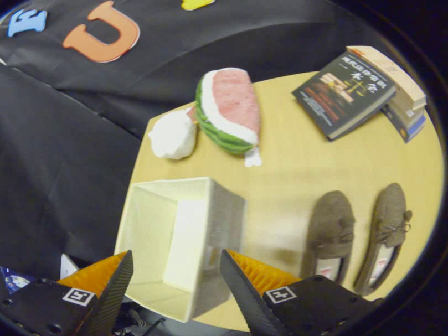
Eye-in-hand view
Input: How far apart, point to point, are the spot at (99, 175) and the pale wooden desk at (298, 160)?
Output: That's roughly 97.1 cm.
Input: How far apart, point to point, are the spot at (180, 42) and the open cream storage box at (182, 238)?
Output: That's roughly 71.2 cm.
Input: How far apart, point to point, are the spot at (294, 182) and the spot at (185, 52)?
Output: That's roughly 60.2 cm.
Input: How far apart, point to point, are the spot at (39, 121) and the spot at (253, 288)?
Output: That's roughly 107.1 cm.
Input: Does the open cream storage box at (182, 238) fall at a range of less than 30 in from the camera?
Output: yes
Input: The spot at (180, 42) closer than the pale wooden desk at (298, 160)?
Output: no
